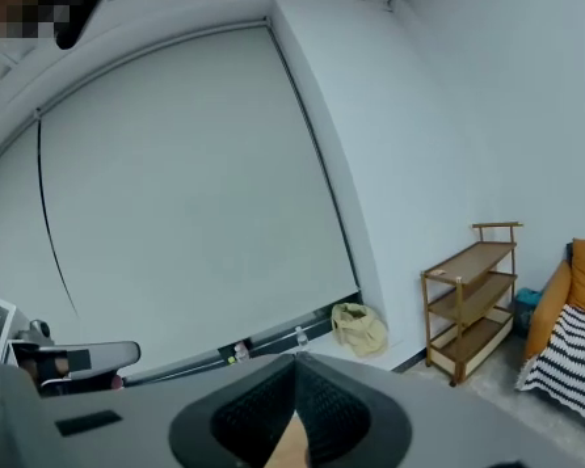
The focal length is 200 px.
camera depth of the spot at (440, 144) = 113 centimeters.
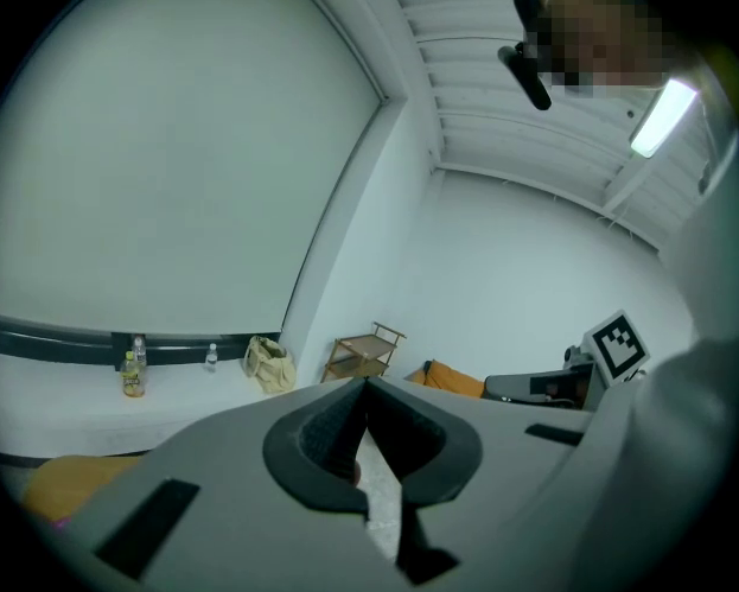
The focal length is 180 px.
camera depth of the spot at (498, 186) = 165 centimeters.
